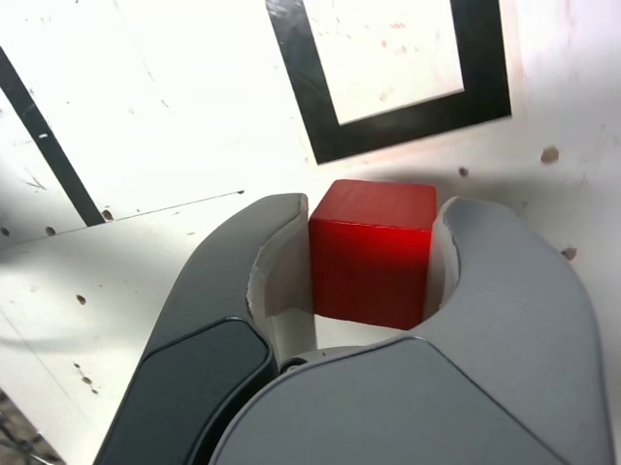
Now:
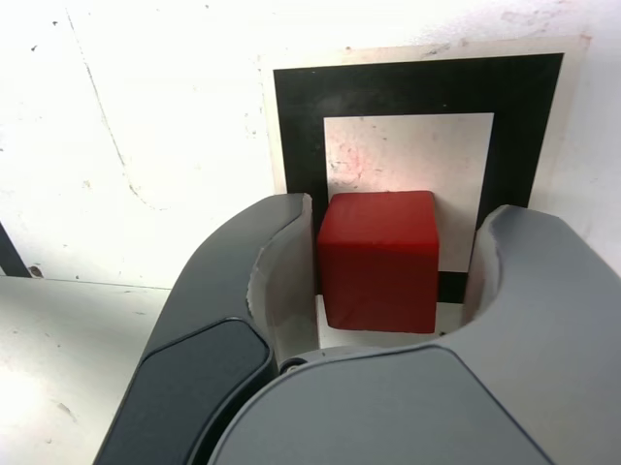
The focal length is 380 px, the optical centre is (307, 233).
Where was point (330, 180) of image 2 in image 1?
[314, 37]
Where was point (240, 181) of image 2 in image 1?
[243, 66]
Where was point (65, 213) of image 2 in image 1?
[120, 147]
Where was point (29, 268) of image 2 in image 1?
[102, 213]
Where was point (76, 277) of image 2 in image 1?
[137, 211]
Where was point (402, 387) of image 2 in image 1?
on the gripper
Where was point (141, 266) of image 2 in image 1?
[183, 182]
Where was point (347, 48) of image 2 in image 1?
out of view
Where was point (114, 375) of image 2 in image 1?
hidden
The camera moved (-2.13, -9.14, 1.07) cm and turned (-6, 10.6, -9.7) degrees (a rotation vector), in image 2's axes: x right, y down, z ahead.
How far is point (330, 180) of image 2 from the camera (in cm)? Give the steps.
Same point in image 1: (314, 37)
Lens distortion: small
Without the rotation = (314, 37) rotated by (6, -10.6, 9.7) degrees = (281, -19)
Disparity in y = -19 - 180 = -199 px
Pixels from centre = -19 - 233 = -252 px
Depth = (focal length * move down - pixels from centre * move ahead) / disparity = (380 * (-9.14) - (-252) * 1.07) / (-199) = (-3473.2 - (-269.64)) / (-199) = -3203.56 / (-199) = 16.1 cm
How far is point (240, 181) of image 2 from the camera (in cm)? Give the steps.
Same point in image 1: (243, 66)
Lens distortion: small
Without the rotation = (243, 66) rotated by (6, -10.6, 9.7) degrees = (198, -9)
Disparity in y = -9 - 181 = -190 px
Pixels from centre = -9 - 233 = -242 px
Depth = (focal length * move down - pixels from centre * move ahead) / disparity = (380 * (-9.14) - (-242) * 1.07) / (-190) = (-3473.2 - (-258.94)) / (-190) = -3214.26 / (-190) = 16.9 cm
